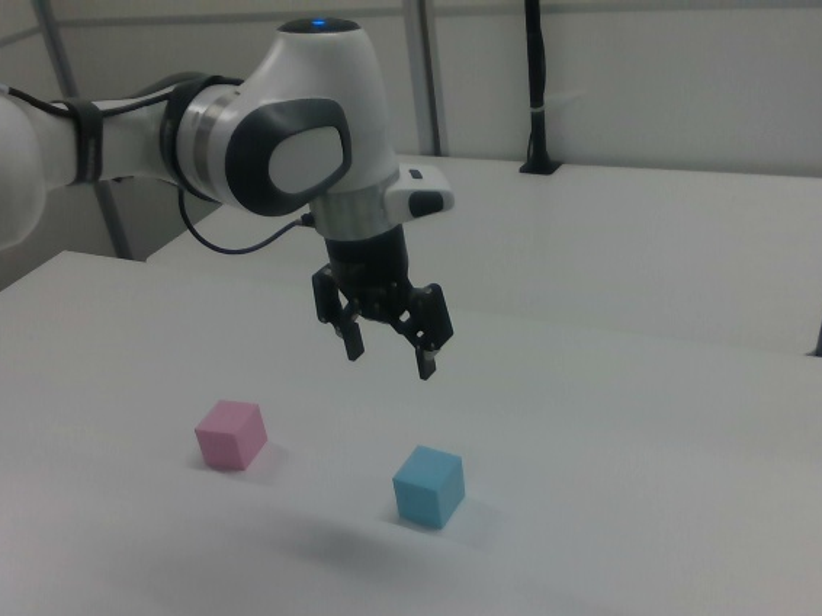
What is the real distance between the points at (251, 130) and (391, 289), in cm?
22.6
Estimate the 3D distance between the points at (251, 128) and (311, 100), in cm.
5.8
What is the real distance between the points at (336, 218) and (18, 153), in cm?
28.8
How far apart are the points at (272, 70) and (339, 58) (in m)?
0.05
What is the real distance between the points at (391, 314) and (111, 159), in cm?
28.6
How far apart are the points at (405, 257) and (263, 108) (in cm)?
21.7
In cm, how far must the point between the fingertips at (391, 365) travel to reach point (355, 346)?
4.5
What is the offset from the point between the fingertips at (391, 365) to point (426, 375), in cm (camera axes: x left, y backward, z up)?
-3.6, 3.3, -1.0
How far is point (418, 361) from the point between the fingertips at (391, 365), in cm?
5.3
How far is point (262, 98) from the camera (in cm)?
67.6
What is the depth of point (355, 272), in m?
0.81
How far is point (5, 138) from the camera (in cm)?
54.2
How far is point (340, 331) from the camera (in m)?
0.91
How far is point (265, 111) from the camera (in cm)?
66.9
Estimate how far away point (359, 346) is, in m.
0.93
